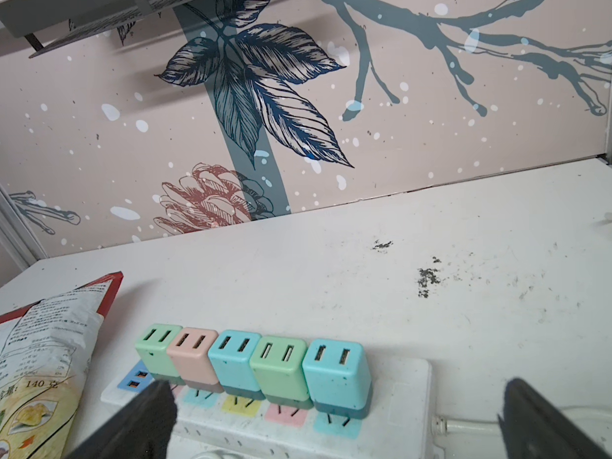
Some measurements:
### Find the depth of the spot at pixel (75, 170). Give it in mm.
Somewhere near 734 mm.

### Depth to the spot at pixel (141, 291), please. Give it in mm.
Somewhere near 549 mm.

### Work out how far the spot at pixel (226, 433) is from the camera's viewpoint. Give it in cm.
I'd estimate 27.2 cm.

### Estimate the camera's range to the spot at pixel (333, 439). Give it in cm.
Roughly 23.5 cm.

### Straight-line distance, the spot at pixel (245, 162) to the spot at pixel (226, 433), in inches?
About 18.3 in.

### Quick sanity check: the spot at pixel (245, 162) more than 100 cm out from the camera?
No.

